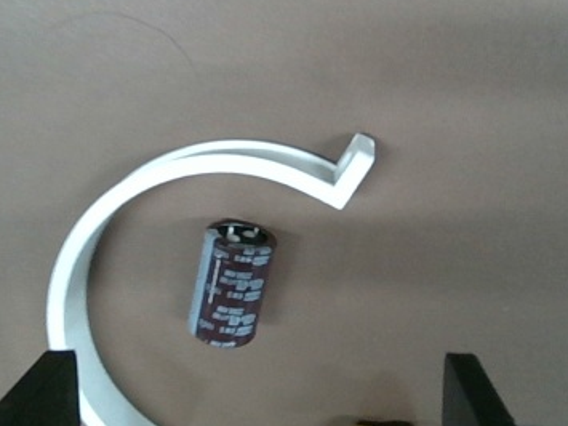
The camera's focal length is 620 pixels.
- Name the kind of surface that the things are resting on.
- A plain, brownish flat surface
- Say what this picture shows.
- It shows a dark cylindrical capacitor next to a curved white strip on a plain brownish surface, with black gripper fingers at the lower corners.
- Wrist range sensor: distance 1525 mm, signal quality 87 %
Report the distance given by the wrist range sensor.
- The wrist range sensor reads 1525 mm.
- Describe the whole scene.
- A dark cylindrical capacitor with pale printed markings and a light stripe lies on a plain brownish surface, partly encircled by a curved white strip with a hooked end. Black gripper fingers show at the lower left and lower right. A small part of a dark object is just visible at the bottom edge.
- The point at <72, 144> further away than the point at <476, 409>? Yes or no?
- Yes
